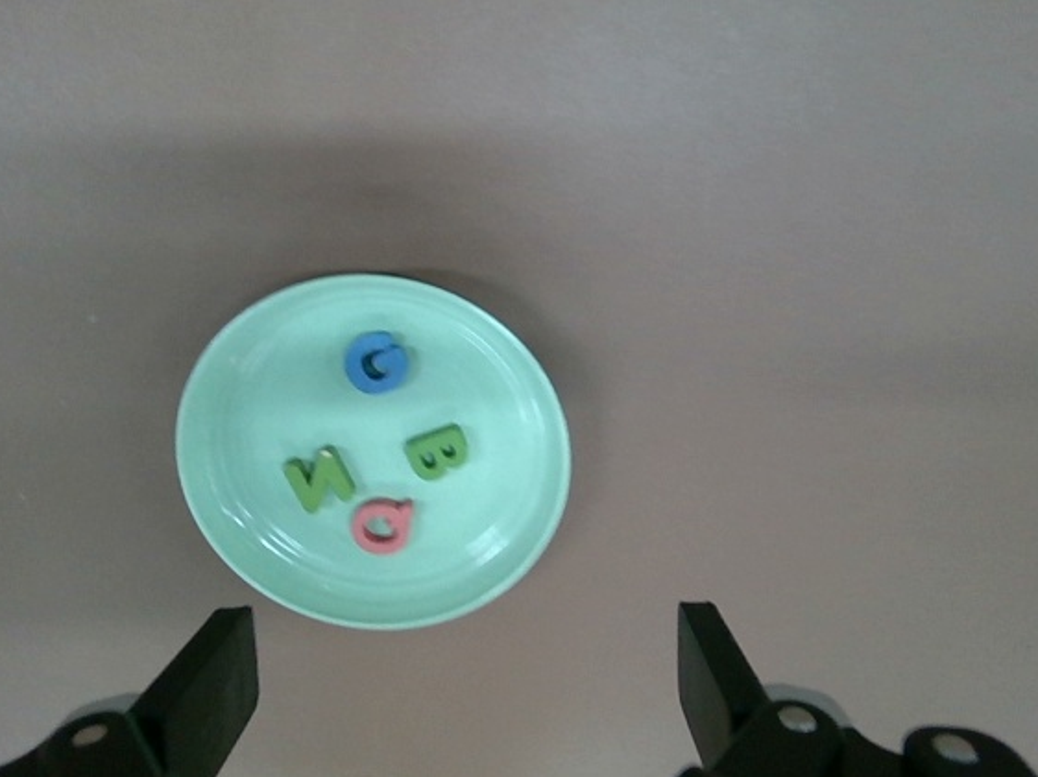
camera frame is x right, y down, z forward. where is the green N-shaped toy letter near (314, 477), in mm?
Answer: (-106, 65, 381)
